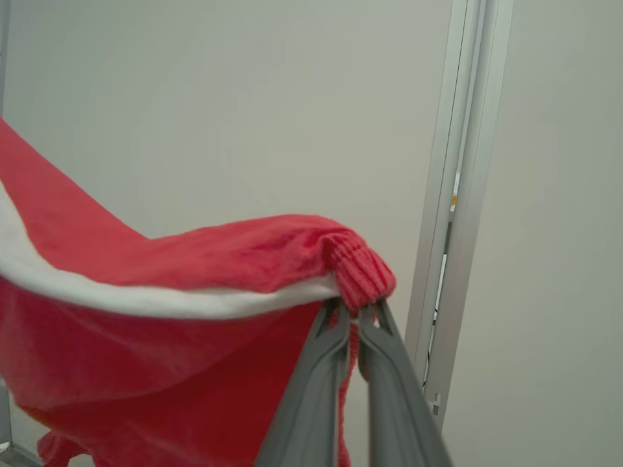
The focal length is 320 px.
I'd like the distance from the camera to the surface at (604, 105). Report lengths in mm. Reply in plain English.

Measured from the camera, the surface at (604, 105) is 344 mm away.

Depth to the surface at (461, 257), please. Report lengths in mm. Reply in plain English.

The estimated depth of the surface at (461, 257) from the camera is 414 mm.

Please report the distance between the lens and the surface at (426, 42). Report lengths in mm. Reply in plain English.

From where the picture was taken, the surface at (426, 42) is about 415 mm away.

Depth estimate for the surface at (587, 366), please. Report lengths in mm. Reply in plain English.

Measured from the camera, the surface at (587, 366) is 337 mm away.

how far away is the surface at (478, 449) from the camera in this shot
Report lengths in mm. Reply in plain English.

The distance between the lens and the surface at (478, 449) is 394 mm.

